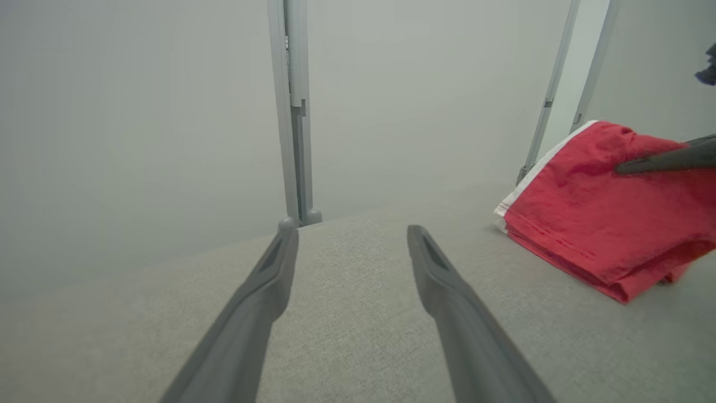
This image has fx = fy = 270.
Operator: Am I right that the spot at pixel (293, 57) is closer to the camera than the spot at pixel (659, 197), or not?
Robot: nope
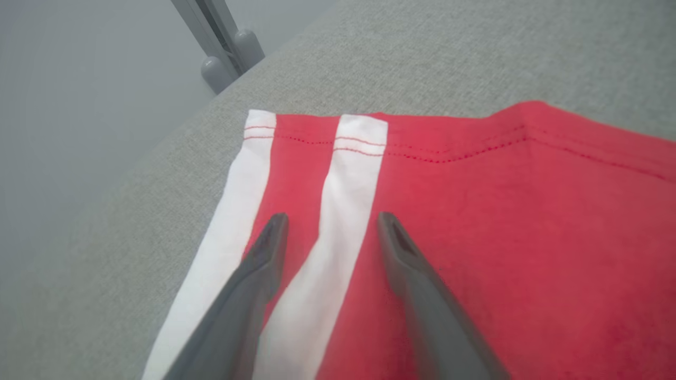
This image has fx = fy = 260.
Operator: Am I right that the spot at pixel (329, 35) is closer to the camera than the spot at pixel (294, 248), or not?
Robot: nope
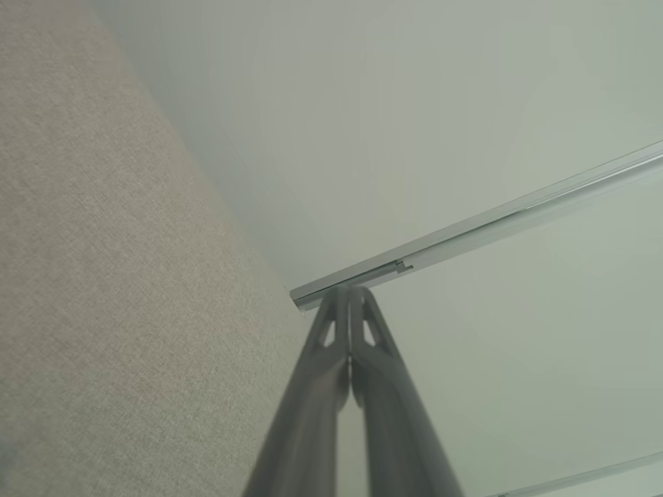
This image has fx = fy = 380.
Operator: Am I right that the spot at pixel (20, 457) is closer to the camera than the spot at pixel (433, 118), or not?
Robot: yep
